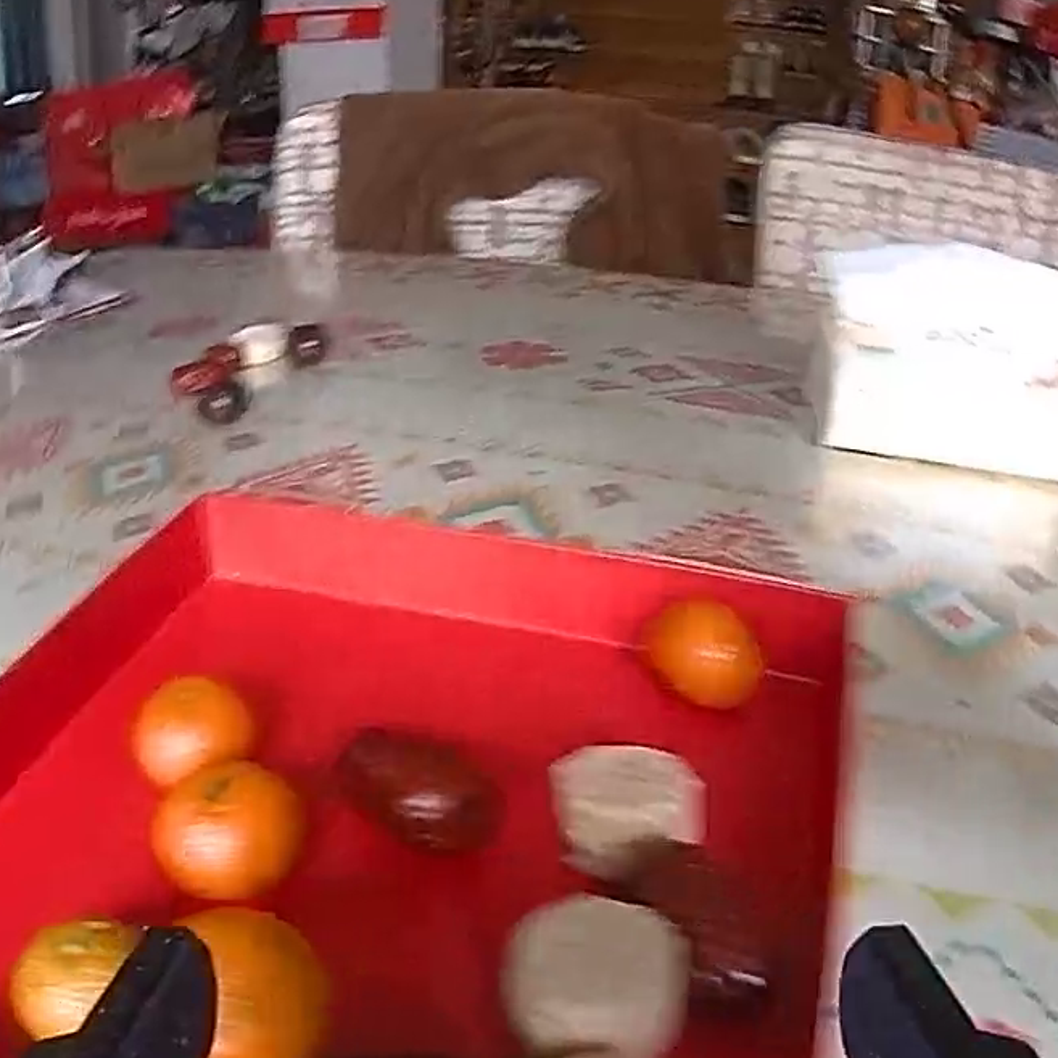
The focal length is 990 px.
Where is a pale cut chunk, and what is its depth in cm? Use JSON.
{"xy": [591, 970], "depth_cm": 19.1}
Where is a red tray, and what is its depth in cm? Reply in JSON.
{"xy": [340, 622], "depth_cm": 33.6}
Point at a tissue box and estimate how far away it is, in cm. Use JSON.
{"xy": [886, 396], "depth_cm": 44.4}
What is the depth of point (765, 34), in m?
3.107
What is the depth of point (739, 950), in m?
0.206
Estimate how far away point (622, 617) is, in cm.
32.2
